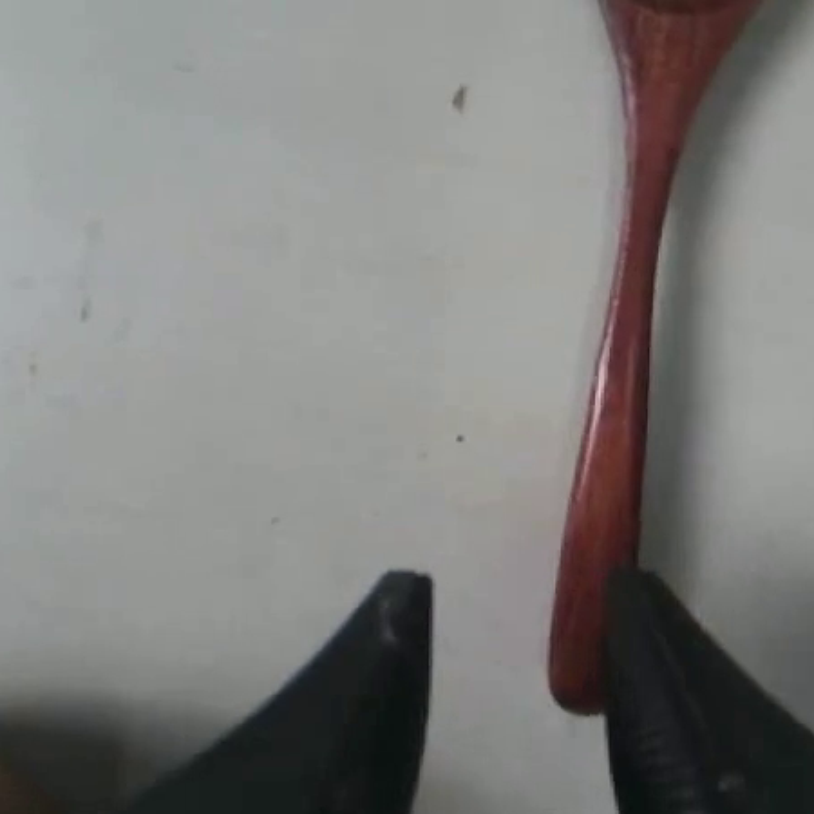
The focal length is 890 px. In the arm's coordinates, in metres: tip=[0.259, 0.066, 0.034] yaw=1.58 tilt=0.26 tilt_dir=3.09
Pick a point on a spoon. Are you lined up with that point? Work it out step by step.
Spoon: at (670, 44)
Going straight down, the gripper lands at: (517, 540)
Offset right in the image ≈ 0.025 m
Offset up in the image ≈ 0.090 m
Image right, in the arm's axes = (cos(yaw), sin(yaw)) = (cos(1.58), sin(1.58)) = (-0.009, 1.000)
Image up, in the arm's axes = (-sin(yaw), cos(yaw)) = (-1.000, -0.009)
Move = offset right × image right + offset up × image up = 0.025 × (-0.009, 1.000) + 0.090 × (-1.000, -0.009) = (-0.090, 0.024) m
Goal = tip + move = (0.259, 0.066) + (-0.090, 0.024) = (0.169, 0.090) m
Length of the move = √((-0.090)² + 0.024²) = 0.093 m
Lined up (within 0.02 m)? 0.093 ≥ 0.02, so no
